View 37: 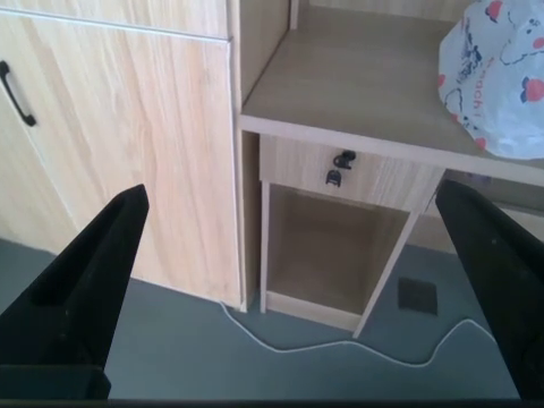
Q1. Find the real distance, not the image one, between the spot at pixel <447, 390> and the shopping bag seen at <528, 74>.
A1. 82.3 centimeters

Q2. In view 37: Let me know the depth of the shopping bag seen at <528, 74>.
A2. 44.6 centimeters

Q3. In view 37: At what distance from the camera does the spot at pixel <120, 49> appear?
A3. 53.4 centimeters

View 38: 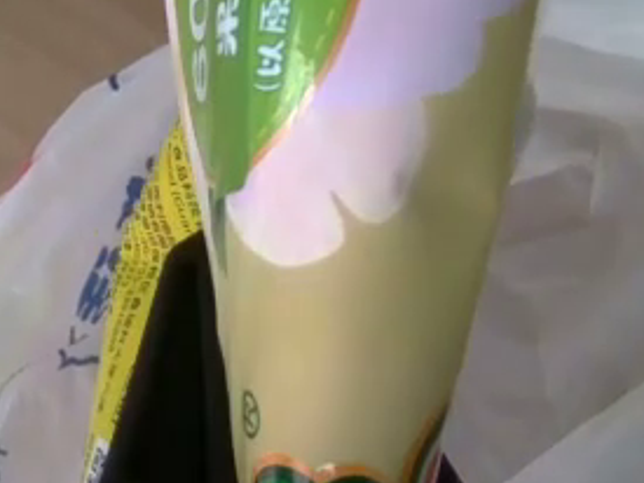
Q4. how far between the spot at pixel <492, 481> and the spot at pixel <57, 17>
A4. 33.5 centimeters

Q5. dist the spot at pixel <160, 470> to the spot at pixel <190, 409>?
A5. 0.9 centimeters

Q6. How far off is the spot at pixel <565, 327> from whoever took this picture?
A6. 35.1 centimeters

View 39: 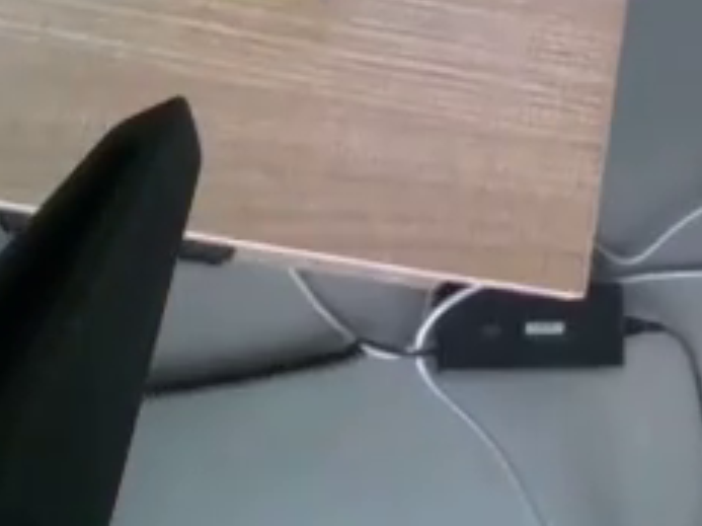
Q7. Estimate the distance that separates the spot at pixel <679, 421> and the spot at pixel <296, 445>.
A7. 41.9 centimeters

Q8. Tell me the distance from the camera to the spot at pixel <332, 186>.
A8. 37.5 centimeters

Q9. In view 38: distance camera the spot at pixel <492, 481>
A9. 32.3 centimeters

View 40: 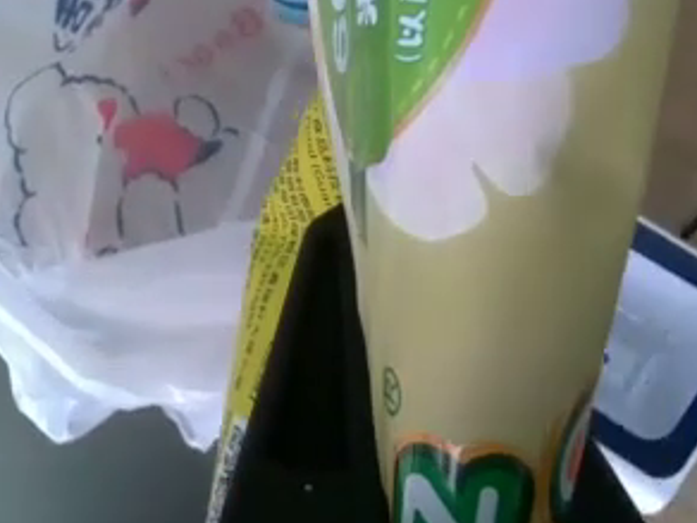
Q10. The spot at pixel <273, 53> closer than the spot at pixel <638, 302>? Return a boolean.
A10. false

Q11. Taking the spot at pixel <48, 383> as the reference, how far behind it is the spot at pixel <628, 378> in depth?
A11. 5.8 centimeters

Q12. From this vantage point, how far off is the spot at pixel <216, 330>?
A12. 30.5 centimeters

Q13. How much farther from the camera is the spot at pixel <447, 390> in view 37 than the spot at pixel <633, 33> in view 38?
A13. 73.4 centimeters

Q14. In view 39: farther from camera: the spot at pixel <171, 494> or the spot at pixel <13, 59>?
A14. the spot at pixel <171, 494>

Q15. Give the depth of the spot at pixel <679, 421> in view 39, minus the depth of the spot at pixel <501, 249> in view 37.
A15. 97.6 centimeters

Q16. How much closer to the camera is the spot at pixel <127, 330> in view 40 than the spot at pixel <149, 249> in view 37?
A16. 60.6 centimeters

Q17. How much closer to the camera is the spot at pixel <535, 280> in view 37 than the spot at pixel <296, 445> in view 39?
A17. 99.9 centimeters

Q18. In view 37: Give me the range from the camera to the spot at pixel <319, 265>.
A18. 103.5 centimeters

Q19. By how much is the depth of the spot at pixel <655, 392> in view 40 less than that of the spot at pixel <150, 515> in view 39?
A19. 77.2 centimeters

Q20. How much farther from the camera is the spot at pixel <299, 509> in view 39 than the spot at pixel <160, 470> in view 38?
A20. 101.5 centimeters

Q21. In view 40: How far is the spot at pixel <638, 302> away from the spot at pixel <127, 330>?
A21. 20.9 centimeters

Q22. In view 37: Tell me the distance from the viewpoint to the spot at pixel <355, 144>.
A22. 55.8 centimeters

